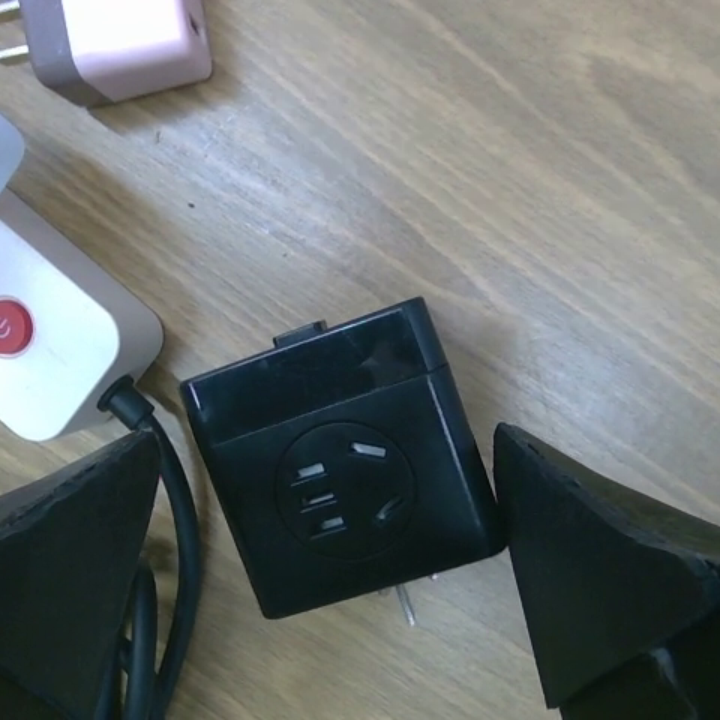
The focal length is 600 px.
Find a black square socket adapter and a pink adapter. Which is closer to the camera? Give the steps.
Black square socket adapter: pixel (333, 435), depth: about 12.8 cm
Pink adapter: pixel (96, 51), depth: about 15.7 cm
Depths: 12.8 < 15.7
Closer to the camera: black square socket adapter
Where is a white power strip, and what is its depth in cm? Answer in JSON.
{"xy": [33, 329], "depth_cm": 16.5}
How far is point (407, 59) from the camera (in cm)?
17.3
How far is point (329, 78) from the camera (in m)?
0.18
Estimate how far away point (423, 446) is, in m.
0.13
